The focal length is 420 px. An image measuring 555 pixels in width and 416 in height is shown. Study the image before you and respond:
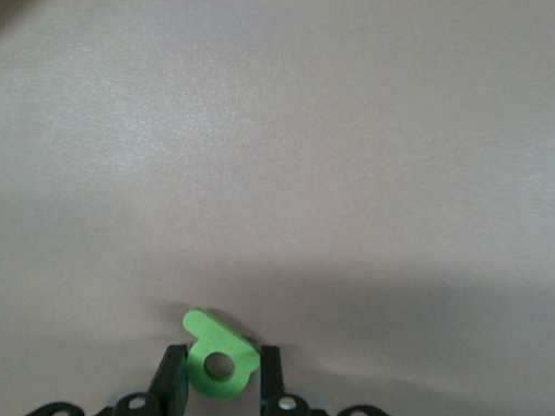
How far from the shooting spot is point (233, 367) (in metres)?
0.160

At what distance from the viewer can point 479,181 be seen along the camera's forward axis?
0.166 metres

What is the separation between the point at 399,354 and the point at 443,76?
0.355 ft

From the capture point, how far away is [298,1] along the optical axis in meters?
0.166

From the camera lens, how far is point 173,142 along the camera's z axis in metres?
0.165

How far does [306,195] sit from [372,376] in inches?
2.96

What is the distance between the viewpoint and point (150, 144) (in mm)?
165

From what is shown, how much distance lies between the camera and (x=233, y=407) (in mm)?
165

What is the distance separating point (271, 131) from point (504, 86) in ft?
0.295

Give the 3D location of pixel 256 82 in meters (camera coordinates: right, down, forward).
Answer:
(-0.008, -0.049, 0.166)

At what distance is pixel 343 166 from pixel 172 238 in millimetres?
73

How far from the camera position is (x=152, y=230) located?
16.5 centimetres

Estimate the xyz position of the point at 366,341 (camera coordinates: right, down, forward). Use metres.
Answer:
(0.035, 0.052, 0.166)

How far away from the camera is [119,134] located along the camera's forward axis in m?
0.165

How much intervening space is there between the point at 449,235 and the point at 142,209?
120 millimetres

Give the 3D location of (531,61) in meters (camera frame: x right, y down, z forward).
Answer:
(0.096, -0.055, 0.166)

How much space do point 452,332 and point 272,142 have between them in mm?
101

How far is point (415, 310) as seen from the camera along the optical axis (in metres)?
0.166
